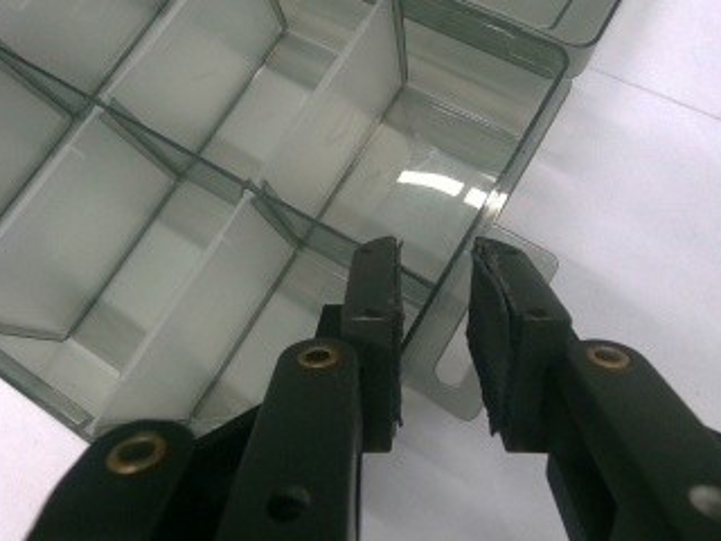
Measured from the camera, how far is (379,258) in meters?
0.092

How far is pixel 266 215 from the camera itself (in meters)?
0.123

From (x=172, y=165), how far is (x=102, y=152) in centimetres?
2.3

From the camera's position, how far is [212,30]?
145mm

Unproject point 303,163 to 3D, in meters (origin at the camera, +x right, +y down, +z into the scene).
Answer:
(-0.015, -0.028, 0.128)

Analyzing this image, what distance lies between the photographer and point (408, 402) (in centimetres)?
13.7

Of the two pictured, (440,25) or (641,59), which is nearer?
(440,25)

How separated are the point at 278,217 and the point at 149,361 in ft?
0.146

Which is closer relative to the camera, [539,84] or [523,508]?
[523,508]

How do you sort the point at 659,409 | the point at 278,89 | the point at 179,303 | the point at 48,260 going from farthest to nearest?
the point at 278,89
the point at 48,260
the point at 179,303
the point at 659,409

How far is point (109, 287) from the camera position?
159 mm

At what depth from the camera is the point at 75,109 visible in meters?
0.174

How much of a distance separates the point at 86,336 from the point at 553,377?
141 mm

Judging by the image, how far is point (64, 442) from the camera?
15.0cm

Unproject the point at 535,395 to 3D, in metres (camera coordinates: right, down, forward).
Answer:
(0.028, 0.020, 0.075)

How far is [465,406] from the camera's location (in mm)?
100

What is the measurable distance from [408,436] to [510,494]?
0.100 feet

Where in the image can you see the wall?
(483, 226)
